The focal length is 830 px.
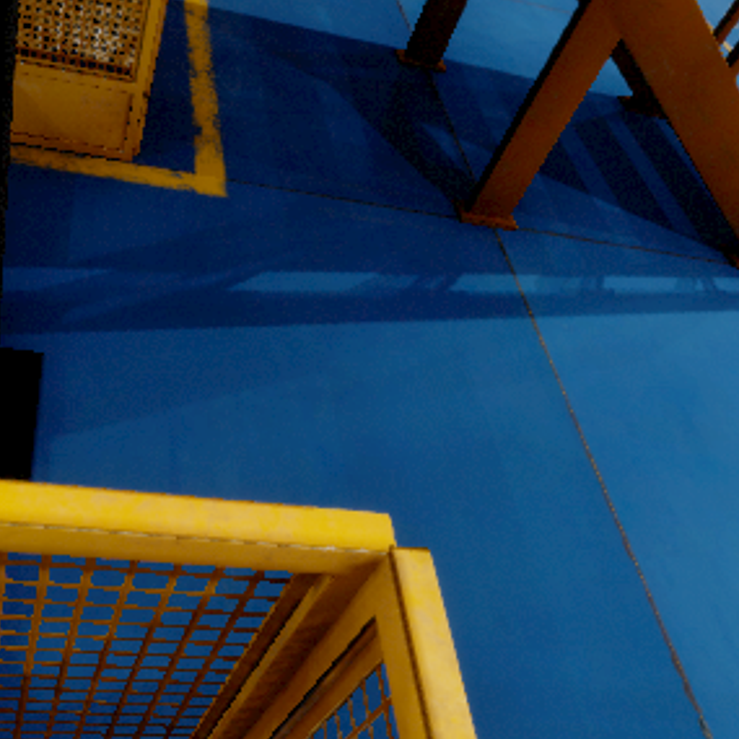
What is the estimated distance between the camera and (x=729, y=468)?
514cm

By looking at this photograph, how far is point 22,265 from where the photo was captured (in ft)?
13.6

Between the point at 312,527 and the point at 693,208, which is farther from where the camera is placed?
the point at 693,208

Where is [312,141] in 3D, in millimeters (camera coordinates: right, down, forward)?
(-458, -1607, 5984)

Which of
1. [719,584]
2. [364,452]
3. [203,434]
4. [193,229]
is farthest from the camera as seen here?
[193,229]

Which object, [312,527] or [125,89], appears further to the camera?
[125,89]

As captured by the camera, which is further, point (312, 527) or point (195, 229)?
point (195, 229)

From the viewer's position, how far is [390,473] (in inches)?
163

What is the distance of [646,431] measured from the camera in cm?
510

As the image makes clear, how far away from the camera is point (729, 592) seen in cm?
447

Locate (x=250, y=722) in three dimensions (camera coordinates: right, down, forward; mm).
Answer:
(-207, 593, 1355)

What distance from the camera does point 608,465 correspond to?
15.7 feet

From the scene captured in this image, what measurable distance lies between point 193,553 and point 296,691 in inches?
15.5

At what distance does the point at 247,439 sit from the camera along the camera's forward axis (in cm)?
394

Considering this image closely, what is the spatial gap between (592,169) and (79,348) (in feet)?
15.4

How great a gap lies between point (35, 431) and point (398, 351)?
2103mm

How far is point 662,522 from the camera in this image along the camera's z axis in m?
4.63

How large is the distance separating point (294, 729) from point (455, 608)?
2.59 metres

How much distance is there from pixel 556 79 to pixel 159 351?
2938mm

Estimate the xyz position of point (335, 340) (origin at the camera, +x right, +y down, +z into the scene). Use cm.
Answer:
(-23, -15, 465)

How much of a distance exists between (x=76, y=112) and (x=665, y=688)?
14.1 feet

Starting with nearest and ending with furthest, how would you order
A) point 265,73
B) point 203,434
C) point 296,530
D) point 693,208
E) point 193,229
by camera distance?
1. point 296,530
2. point 203,434
3. point 193,229
4. point 265,73
5. point 693,208

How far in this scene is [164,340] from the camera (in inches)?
164
